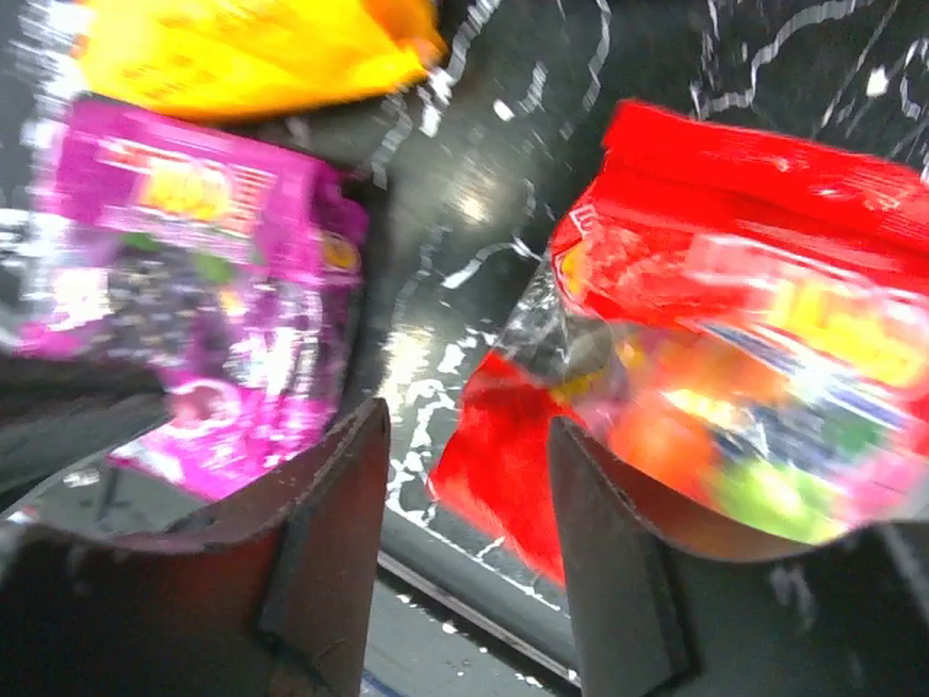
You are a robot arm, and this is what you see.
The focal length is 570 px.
Question: Between the orange-yellow bag at (185, 58) and the red gummy bag at (723, 311), which object is the closer one to the gripper's fingertips?
Answer: The red gummy bag.

Question: gripper needs to avoid the purple candy bag at (201, 260) — move left or right?
Answer: Right.

Question: To reach the purple candy bag at (201, 260), which is stationary, would the red gummy bag at (723, 311) move closer to the camera or farther from the camera?
Answer: Farther.

Question: When the orange-yellow bag at (185, 58) is moved to the purple candy bag at (201, 260), is the motion up or down in the image?
Answer: Down.

